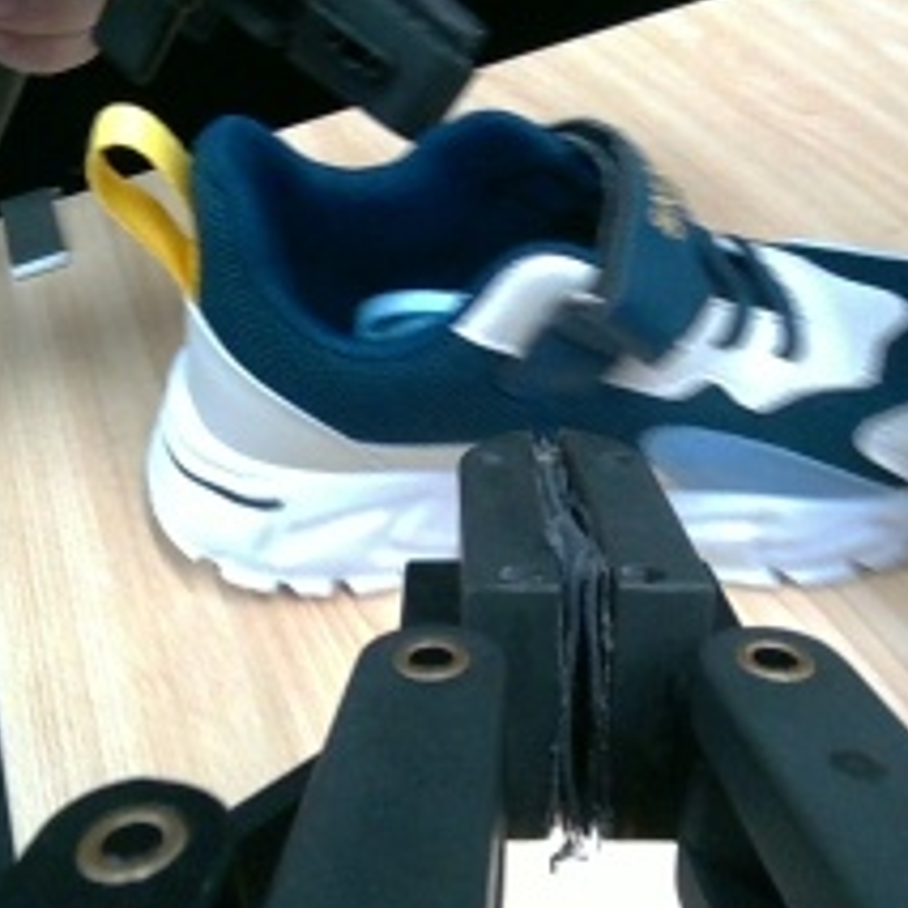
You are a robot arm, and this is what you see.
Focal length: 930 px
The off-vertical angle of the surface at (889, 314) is 82 degrees.
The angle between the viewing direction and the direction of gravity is 41 degrees.
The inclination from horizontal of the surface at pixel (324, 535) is 77 degrees.
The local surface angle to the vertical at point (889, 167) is 90 degrees.
